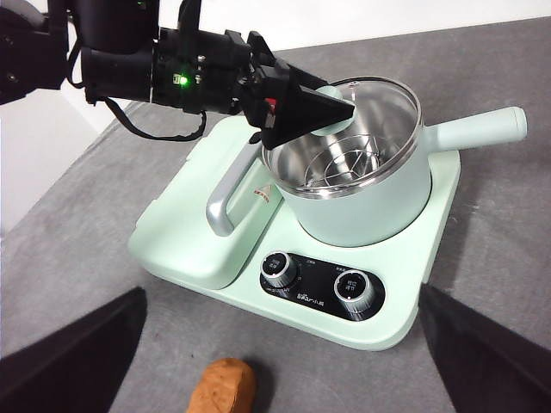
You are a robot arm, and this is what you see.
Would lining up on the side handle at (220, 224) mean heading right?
nope

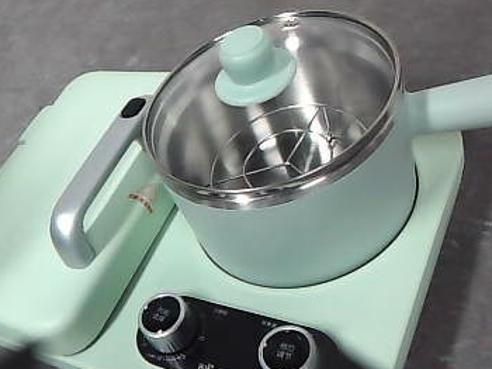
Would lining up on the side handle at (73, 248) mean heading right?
nope

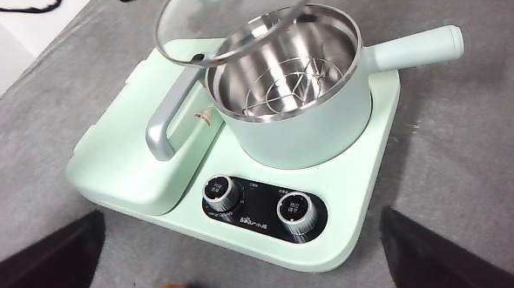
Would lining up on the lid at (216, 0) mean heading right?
nope

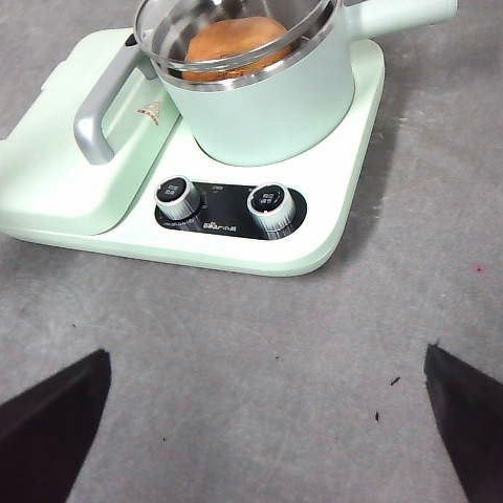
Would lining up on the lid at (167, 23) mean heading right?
nope

